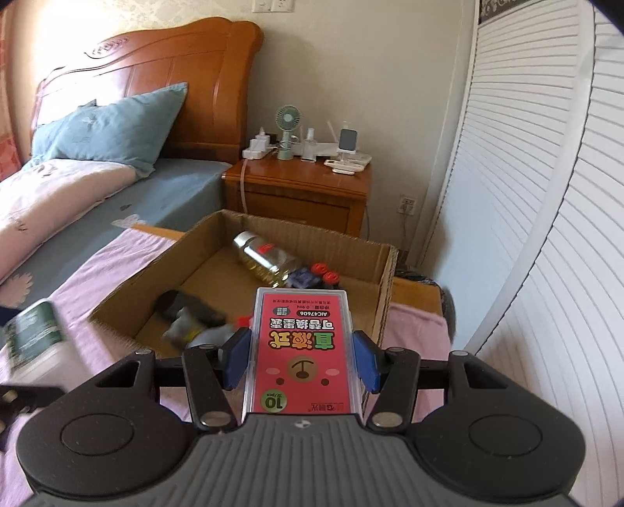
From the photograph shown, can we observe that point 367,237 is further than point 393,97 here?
Yes

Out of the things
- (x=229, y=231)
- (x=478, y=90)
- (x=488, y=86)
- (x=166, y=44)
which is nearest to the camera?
(x=229, y=231)

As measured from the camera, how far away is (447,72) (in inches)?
33.15

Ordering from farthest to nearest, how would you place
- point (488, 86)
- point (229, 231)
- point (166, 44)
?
point (166, 44) > point (488, 86) > point (229, 231)

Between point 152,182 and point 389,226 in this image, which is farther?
point 389,226

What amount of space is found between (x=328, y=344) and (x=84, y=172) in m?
0.958

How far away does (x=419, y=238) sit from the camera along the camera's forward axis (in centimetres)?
126.7

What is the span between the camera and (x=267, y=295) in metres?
0.154

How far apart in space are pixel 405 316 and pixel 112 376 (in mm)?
336

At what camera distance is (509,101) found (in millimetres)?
508

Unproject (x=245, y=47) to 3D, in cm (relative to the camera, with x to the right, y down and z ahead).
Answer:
(-21.2, -82.2, 84.4)

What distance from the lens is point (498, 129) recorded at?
591 mm

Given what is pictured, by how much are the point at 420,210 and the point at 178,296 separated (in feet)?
3.785

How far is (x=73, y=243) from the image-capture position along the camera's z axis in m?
0.561

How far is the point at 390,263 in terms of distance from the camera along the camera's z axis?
0.322 metres

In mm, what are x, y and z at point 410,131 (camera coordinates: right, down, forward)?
(435, -549, 1030)

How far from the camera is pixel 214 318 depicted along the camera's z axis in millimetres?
291

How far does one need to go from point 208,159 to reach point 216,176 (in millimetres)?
204

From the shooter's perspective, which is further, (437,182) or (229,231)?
(437,182)

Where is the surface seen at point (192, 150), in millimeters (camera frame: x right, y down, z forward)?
(-444, -468, 1044)

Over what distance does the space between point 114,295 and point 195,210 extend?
0.631 metres

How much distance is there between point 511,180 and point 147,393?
73.9 centimetres

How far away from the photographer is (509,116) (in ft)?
1.712
